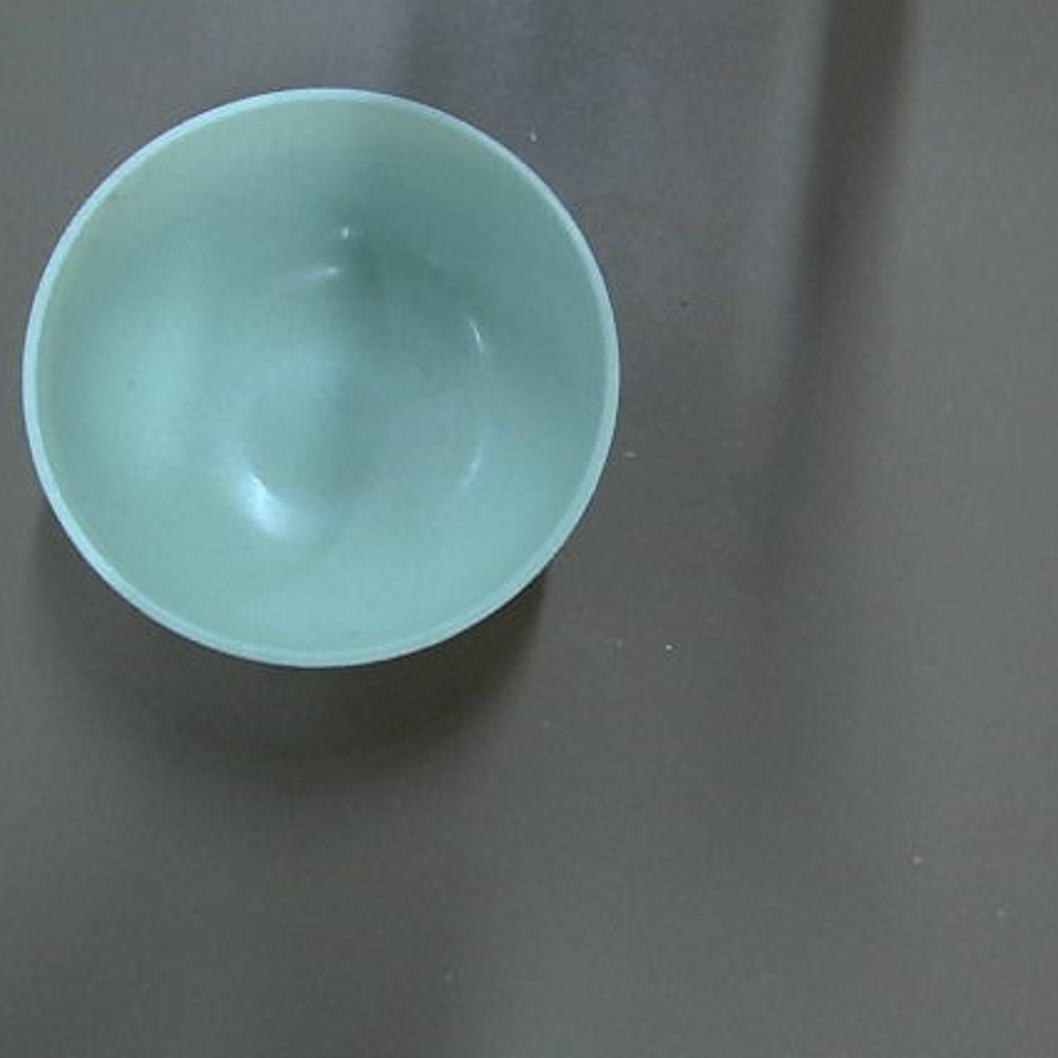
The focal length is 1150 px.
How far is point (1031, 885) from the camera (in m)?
0.295
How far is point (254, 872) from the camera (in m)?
0.293
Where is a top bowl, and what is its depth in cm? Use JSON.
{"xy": [321, 356], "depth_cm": 31.4}
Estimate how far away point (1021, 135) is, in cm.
33.4
